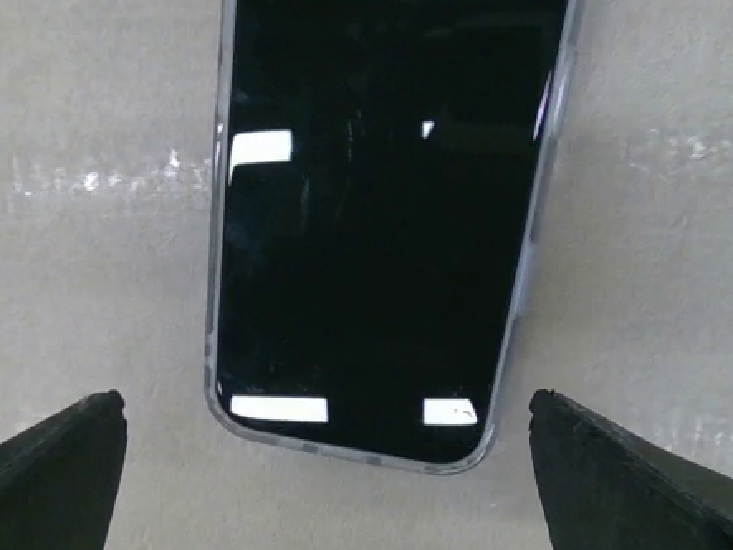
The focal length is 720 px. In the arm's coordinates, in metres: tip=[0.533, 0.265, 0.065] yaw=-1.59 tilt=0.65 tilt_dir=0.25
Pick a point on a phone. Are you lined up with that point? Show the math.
Phone: pixel (402, 14)
Going straight down, the gripper lands at: (350, 400)
Error right in the picture ≈ 0.012 m
Error up in the picture ≈ 0.089 m
Picture right, in the arm's axes = (cos(yaw), sin(yaw)) = (cos(-1.59), sin(-1.59)) = (-0.019, -1.000)
Picture up, in the arm's axes = (-sin(yaw), cos(yaw)) = (1.000, -0.019)
Move = error right · picture right + error up · picture up = 0.012 · (-0.019, -1.000) + 0.089 · (1.000, -0.019) = (0.089, -0.014) m
Target = tip + move = (0.533, 0.265) + (0.089, -0.014) = (0.622, 0.251) m
Length of the move = √(0.089² + (-0.014)²) = 0.090 m
Lined up (within 0.02 m)? 0.090 ≥ 0.02, so no
